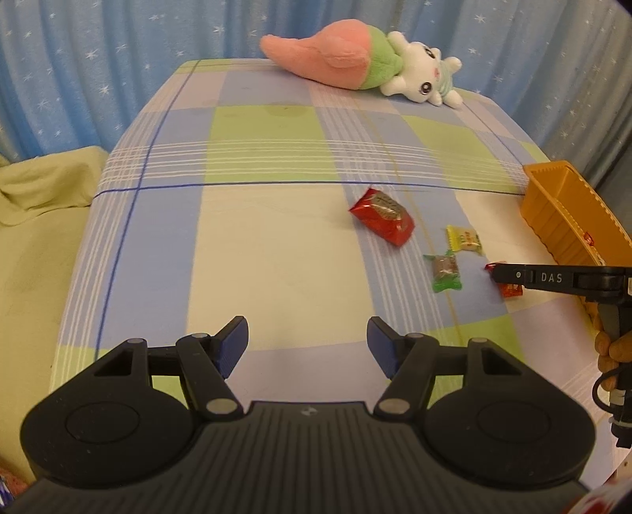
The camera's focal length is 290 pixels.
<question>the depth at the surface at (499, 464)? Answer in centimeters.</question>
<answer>4</answer>
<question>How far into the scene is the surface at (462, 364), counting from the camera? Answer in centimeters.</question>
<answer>8</answer>
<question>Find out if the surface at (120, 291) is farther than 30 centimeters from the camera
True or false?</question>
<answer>False.</answer>
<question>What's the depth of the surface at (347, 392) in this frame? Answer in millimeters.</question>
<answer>190</answer>
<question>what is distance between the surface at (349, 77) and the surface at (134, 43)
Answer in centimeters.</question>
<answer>54</answer>
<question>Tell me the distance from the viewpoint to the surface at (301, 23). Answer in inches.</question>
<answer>22</answer>
